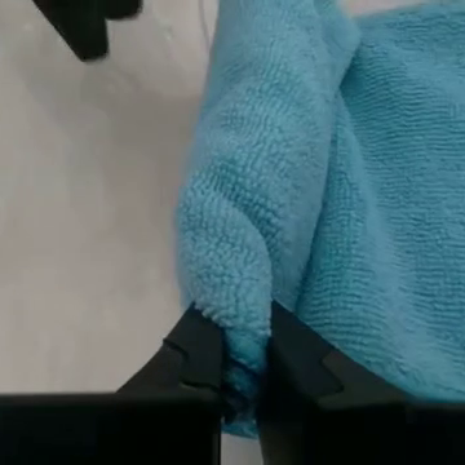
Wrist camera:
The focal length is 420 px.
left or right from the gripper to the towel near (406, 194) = right
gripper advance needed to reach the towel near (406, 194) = 4.6cm
